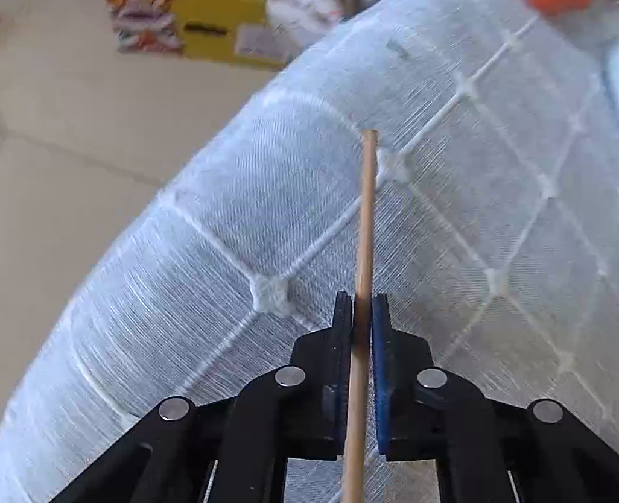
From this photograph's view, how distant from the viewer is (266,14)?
14.37 inches

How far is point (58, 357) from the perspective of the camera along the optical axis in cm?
11.5

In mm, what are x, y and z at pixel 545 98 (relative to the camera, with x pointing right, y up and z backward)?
(149, 97, -187)

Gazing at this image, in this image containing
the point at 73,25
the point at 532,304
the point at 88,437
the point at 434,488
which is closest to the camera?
the point at 88,437

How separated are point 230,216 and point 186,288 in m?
0.03

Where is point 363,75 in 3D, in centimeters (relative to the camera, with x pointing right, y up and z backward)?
(2.3, 7.9, -15.2)

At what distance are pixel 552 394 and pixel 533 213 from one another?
102 mm

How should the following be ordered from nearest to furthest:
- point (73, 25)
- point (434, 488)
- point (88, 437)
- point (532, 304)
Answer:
point (88, 437), point (434, 488), point (532, 304), point (73, 25)

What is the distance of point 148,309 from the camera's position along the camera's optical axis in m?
0.12

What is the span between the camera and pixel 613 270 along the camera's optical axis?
18.7 centimetres

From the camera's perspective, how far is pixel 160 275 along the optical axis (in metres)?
0.12

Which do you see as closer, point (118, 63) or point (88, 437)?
point (88, 437)

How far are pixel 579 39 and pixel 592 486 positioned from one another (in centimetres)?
33.5

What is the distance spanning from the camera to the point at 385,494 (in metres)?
0.13

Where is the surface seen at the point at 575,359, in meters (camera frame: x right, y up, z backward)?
(0.150, -0.068, -0.168)

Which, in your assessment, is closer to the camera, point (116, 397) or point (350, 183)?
point (116, 397)

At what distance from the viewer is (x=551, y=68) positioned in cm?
19.5

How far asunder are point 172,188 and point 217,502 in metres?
0.12

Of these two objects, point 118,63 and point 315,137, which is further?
point 118,63

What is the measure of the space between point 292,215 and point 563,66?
0.23 meters

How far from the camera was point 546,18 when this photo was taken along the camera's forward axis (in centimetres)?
20.4

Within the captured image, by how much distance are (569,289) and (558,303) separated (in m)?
0.01

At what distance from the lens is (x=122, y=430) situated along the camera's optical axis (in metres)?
0.11
